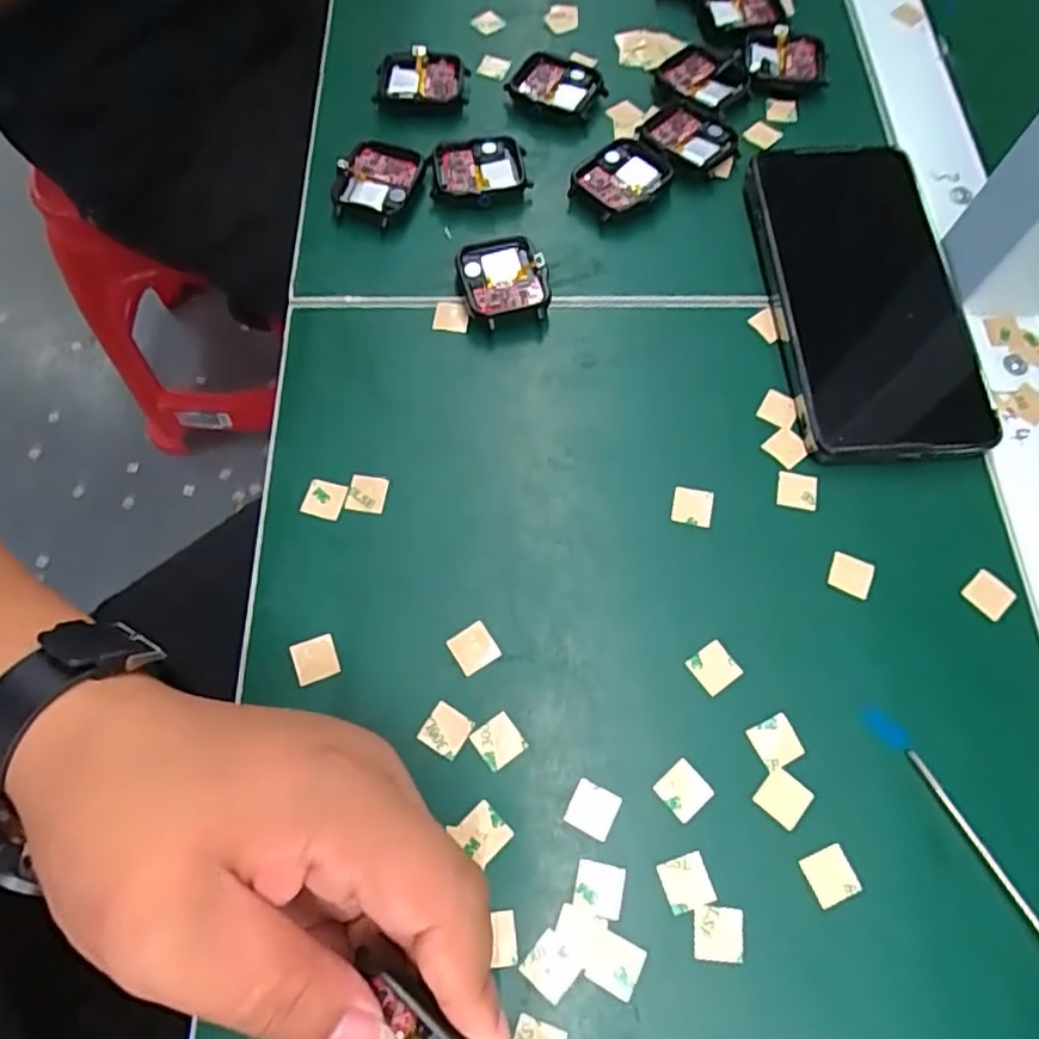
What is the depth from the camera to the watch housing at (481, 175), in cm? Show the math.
Opposite edges: (432, 184), (532, 184)
Physical span across the line of sight ≈ 4.9 cm
Apparent span = 532 − 432 = 100 px
Focal length ≈ 710 px
Depth = focal length × physical span / apparent span = 710 × 4.9 / 100 = 34.8 cm
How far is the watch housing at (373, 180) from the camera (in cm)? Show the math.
Opposite edges: (336, 165), (417, 188)
Physical span across the line of sight ≈ 4.1 cm
Apparent span = √((417 − 336)² + (188 − 165)²) = 84 px
Depth = focal length × physical span / apparent span = 710 × 4.1 / 84 = 34.7 cm
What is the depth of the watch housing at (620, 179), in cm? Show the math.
Opposite edges: (591, 208), (661, 154)
Physical span across the line of sight ≈ 4.3 cm
Apparent span = √((661 − 591)² + (208 − 154)²) = 88 px
Depth = focal length × physical span / apparent span = 710 × 4.3 / 88 = 34.7 cm
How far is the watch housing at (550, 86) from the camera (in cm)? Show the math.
Opposite edges: (513, 74), (602, 98)
Physical span across the line of sight ≈ 4.8 cm
Apparent span = √((602 − 513)² + (98 − 74)²) = 92 px
Depth = focal length × physical span / apparent span = 710 × 4.8 / 92 = 37.0 cm
